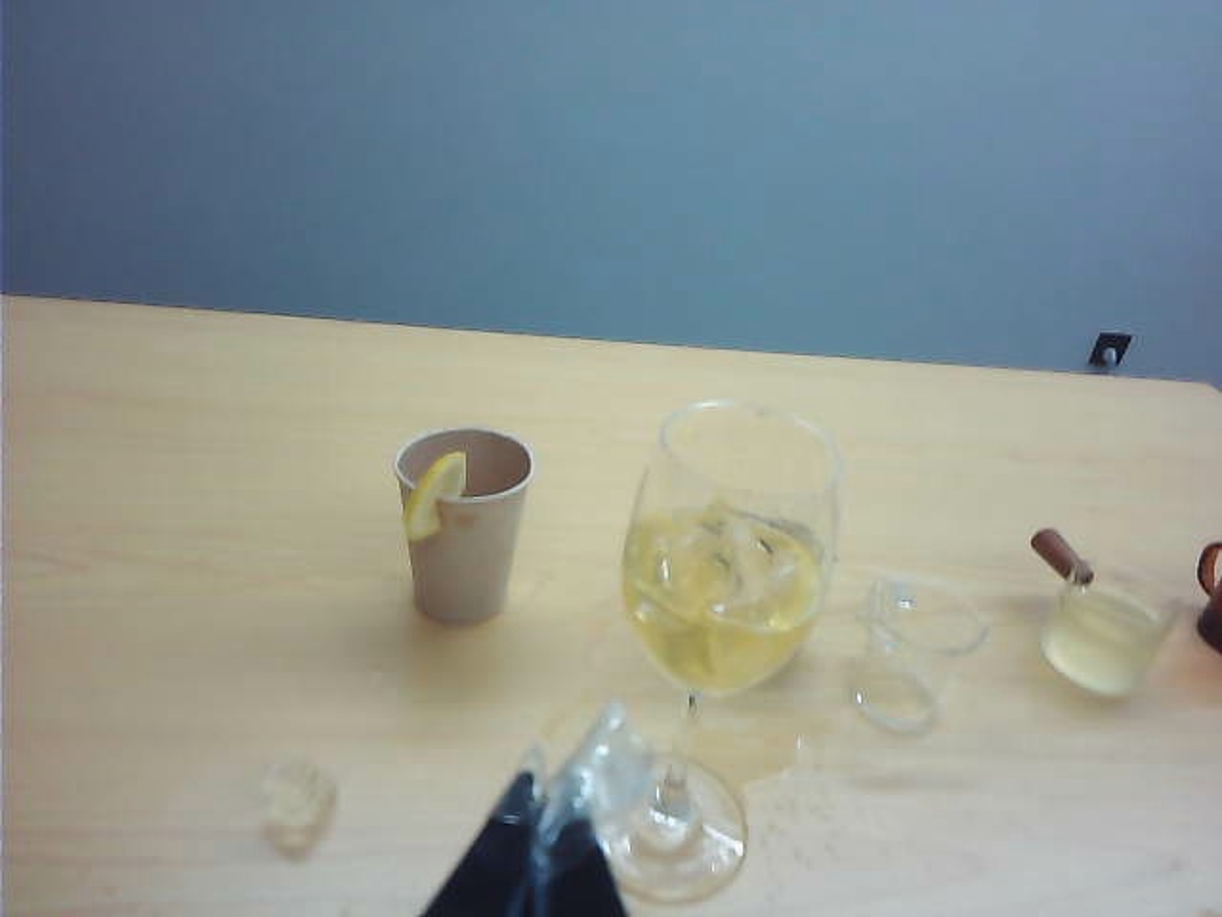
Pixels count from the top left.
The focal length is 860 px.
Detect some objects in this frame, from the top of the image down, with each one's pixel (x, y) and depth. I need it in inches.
lemon slice: [445, 478]; 16.9 in
wine glass: [730, 541]; 12.2 in
beige paper cup: [461, 574]; 18.4 in
clear glass cup: [921, 629]; 21.4 in

